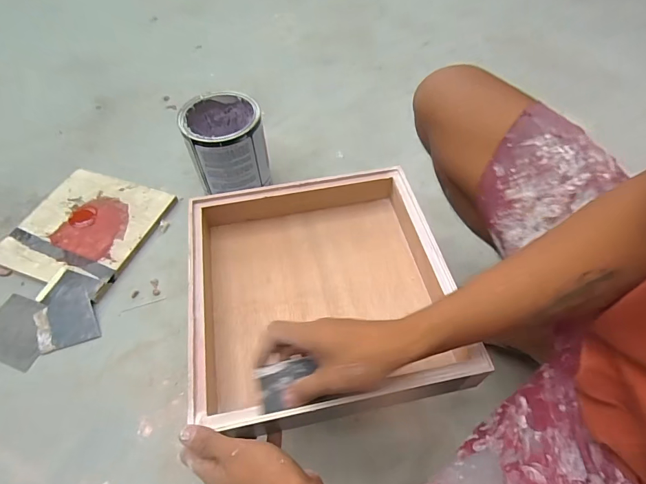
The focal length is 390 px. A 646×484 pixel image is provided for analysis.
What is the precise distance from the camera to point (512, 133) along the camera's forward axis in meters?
0.46

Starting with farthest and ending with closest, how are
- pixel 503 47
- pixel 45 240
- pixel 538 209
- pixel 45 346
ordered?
pixel 503 47, pixel 45 240, pixel 45 346, pixel 538 209

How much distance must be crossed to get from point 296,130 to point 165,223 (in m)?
0.40

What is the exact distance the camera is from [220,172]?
0.79 m

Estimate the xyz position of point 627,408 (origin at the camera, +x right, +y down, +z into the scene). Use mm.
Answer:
(245, 134, 312)

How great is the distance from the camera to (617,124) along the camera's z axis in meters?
1.11

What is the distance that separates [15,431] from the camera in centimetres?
62.1

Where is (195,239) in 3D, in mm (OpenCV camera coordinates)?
(-167, -3, 509)

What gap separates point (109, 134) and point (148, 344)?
664mm

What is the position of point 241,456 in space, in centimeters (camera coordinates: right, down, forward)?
(-7.1, 18.6, 33.8)

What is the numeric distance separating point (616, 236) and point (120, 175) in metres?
1.05

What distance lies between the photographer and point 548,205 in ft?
1.44

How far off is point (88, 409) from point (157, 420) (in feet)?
0.39

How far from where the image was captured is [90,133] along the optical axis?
3.450ft

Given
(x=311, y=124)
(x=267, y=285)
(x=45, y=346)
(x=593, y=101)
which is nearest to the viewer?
(x=267, y=285)

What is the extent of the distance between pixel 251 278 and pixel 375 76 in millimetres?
935

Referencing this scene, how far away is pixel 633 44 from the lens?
121.9 cm

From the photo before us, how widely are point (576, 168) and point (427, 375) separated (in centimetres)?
28.2

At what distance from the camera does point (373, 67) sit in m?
1.24

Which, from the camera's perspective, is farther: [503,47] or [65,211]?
[503,47]

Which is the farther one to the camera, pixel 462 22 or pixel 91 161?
pixel 462 22

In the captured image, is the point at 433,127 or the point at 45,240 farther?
the point at 45,240

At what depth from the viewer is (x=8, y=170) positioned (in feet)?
3.09
